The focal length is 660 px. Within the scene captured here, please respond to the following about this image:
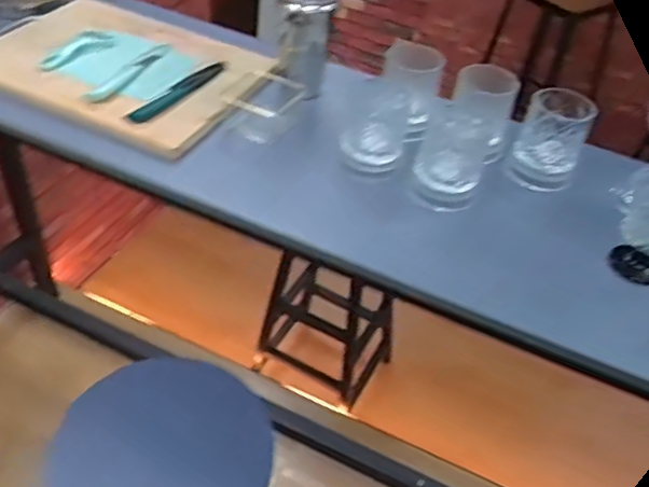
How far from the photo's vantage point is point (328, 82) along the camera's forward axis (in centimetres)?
95.1

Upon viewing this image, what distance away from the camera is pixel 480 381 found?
1.857 meters

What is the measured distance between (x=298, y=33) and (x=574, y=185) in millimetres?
413

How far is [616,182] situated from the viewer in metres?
0.861

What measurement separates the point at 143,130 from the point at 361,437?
3.465 feet

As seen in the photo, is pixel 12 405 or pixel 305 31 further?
pixel 12 405

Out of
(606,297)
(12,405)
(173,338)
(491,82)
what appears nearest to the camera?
(491,82)

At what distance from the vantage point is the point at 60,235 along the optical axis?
1.877 m

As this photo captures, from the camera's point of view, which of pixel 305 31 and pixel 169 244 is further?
pixel 169 244

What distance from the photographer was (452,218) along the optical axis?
814mm

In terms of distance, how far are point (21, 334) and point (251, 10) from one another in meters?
1.473

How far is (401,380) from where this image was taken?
6.166ft

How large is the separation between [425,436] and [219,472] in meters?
1.143

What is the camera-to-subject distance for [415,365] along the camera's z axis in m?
1.830

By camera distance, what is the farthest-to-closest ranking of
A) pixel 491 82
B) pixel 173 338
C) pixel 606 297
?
pixel 173 338 → pixel 606 297 → pixel 491 82

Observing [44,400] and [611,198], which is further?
[44,400]

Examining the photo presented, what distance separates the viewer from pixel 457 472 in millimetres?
1577

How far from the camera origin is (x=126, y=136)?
2.710 ft

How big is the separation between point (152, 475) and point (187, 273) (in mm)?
1072

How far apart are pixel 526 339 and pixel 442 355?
3.834ft

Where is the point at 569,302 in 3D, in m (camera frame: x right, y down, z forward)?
(0.340, 0.081, 0.915)

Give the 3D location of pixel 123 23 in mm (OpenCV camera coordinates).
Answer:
(-310, -340, 1017)

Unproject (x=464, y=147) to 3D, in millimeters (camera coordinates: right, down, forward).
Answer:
(164, -113, 776)
